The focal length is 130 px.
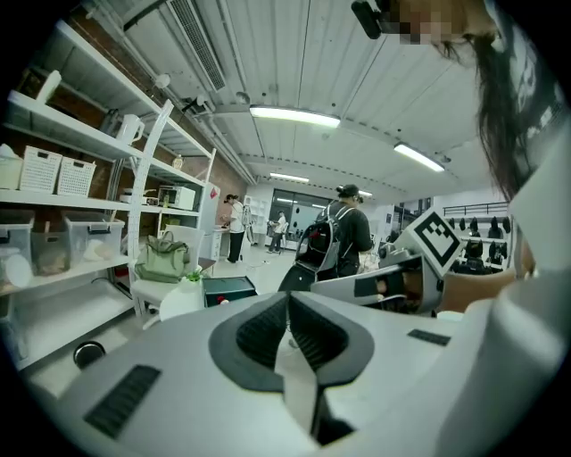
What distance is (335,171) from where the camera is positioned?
362.8cm

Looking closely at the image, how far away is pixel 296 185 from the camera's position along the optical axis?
4676 mm

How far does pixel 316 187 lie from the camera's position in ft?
15.217

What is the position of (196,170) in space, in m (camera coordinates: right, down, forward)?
(-1.742, -1.091, 2.196)

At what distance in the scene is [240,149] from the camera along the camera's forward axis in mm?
3228

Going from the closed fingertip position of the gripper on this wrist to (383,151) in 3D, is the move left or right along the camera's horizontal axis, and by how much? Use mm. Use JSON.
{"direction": "right", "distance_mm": 1944}

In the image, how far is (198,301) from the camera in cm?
50.1

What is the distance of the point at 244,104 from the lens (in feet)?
5.341

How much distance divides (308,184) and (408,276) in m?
4.837

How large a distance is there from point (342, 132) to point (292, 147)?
1.233 metres

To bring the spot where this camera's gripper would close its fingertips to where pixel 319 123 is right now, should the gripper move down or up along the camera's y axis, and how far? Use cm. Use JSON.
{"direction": "up", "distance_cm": 145.1}

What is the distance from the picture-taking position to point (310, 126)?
2.062 m

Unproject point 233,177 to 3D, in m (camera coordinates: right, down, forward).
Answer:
(-1.662, -1.553, 3.844)

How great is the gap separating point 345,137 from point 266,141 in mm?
1717

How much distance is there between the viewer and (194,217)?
1701 millimetres

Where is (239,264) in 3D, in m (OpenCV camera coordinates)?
(-1.046, 0.819, 2.804)

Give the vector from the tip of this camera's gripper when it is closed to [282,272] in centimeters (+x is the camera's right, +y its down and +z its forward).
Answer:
(-11.3, 93.5, 272.9)

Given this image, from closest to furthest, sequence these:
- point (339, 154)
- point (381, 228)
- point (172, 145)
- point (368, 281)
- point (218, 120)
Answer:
point (368, 281) < point (172, 145) < point (218, 120) < point (339, 154) < point (381, 228)

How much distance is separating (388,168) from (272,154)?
3007 millimetres

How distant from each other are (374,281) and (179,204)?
1.788 m

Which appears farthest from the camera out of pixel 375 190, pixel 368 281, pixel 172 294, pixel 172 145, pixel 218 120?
pixel 375 190

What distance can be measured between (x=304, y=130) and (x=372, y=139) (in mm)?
1228

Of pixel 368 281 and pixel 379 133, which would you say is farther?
pixel 379 133

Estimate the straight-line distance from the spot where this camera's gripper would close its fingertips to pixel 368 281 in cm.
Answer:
7.1

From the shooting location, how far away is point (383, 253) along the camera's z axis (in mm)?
165

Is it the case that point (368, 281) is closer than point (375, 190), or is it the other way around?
point (368, 281)

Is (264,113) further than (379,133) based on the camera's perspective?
No
